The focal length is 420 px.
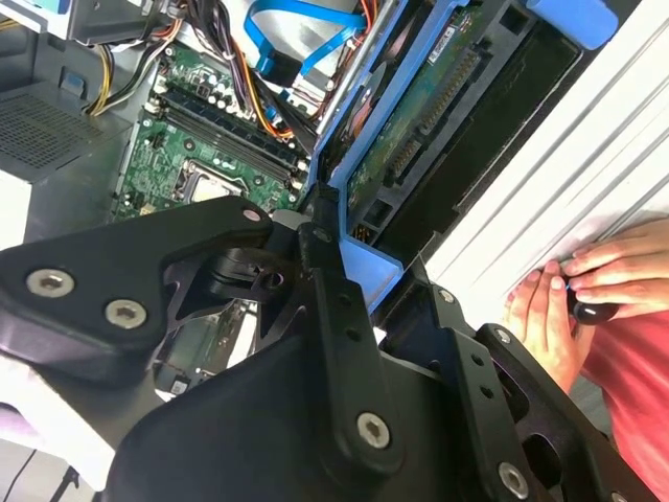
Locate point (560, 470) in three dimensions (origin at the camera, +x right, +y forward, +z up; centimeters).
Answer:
(5.0, 9.1, -4.9)

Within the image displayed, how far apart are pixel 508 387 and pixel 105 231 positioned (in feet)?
0.34

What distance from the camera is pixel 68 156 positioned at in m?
0.33

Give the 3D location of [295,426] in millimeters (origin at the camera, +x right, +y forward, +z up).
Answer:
(-6, 70, -30)

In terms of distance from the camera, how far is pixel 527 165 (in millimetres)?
419

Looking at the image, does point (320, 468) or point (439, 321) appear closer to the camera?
point (320, 468)

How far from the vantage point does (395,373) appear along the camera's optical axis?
89 millimetres

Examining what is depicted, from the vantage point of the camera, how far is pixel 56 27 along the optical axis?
0.23 metres

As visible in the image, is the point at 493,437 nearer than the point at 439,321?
Yes

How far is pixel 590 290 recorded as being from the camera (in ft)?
1.41

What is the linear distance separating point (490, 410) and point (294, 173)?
354 mm

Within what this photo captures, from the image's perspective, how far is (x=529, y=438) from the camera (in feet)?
0.33

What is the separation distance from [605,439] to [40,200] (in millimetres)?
363

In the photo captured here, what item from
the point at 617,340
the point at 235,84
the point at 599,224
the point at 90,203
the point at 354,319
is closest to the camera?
the point at 354,319

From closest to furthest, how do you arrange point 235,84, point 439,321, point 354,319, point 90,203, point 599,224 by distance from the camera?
point 354,319, point 439,321, point 235,84, point 90,203, point 599,224

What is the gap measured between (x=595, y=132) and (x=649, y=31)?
0.289ft

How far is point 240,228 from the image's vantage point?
109 mm

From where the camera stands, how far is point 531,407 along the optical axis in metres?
0.10

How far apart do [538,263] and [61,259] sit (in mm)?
500

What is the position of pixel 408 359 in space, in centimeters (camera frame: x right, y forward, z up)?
(2.2, 12.0, -3.2)

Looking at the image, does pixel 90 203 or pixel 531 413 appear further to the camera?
pixel 90 203

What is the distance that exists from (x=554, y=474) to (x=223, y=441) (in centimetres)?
7.5

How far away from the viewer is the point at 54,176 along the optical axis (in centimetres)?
31.0
